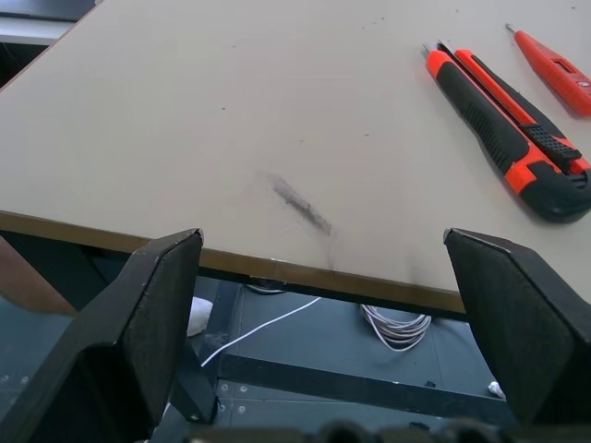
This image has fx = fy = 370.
Measured from the camera, pixel (549, 98) is 22 cm away.
The distance from the camera to pixel (512, 140) is 17 cm.
Pixel (404, 365) sits 87 cm from the camera.
The depth of pixel (159, 182) is 16 cm.
Relative to the camera, pixel (470, 278) sits at a depth of 9 cm.
